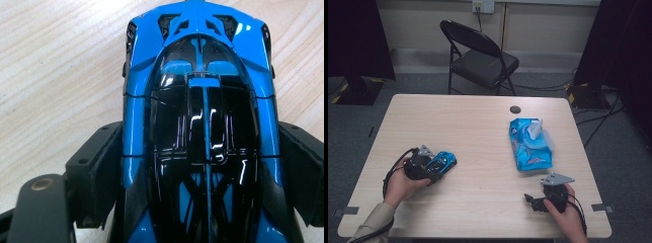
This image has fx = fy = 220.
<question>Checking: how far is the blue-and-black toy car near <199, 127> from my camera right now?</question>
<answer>7.5 cm</answer>
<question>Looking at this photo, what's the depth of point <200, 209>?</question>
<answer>7.0 cm</answer>
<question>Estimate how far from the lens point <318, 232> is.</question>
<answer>8.4 cm</answer>
